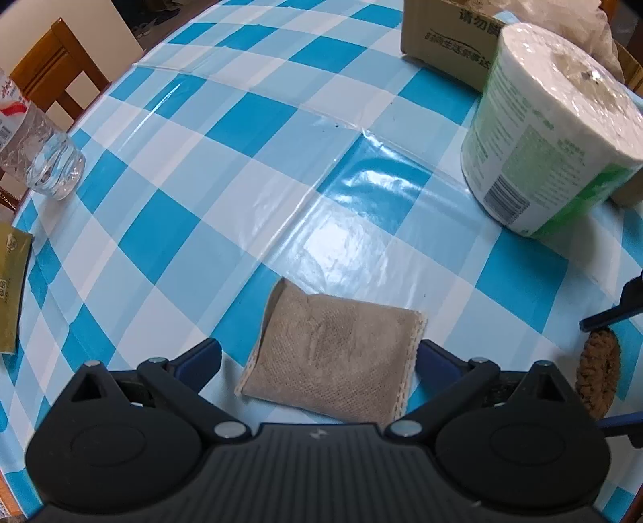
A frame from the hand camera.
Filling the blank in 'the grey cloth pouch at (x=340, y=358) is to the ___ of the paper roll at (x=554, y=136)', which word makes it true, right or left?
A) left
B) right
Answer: A) left
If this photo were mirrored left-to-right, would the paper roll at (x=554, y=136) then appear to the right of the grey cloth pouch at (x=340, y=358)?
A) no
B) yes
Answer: A) no
